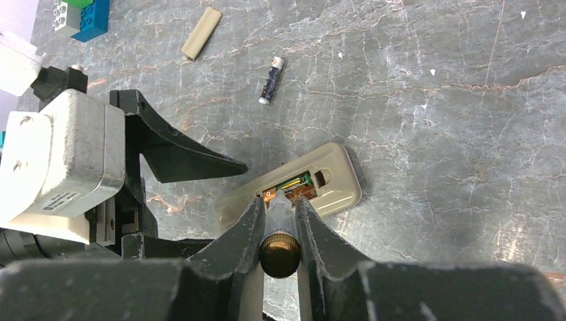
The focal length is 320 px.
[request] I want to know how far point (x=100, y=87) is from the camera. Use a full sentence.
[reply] Point (x=100, y=87) lies at roughly 0.443 m from the camera.
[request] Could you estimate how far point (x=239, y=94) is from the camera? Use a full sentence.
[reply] Point (x=239, y=94) has a depth from the camera of 0.307 m.
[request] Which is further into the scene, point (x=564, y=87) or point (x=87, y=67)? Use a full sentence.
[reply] As for point (x=564, y=87) and point (x=87, y=67), the farther away is point (x=87, y=67).
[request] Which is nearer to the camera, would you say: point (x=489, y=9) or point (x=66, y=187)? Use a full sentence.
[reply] For point (x=489, y=9) versus point (x=66, y=187), closer to the camera is point (x=66, y=187).
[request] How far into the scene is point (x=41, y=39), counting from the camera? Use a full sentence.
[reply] In camera coordinates, point (x=41, y=39) has a depth of 0.567 m.
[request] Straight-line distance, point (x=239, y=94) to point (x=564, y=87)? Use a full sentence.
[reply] The 3D distance between point (x=239, y=94) and point (x=564, y=87) comes to 0.240 m.
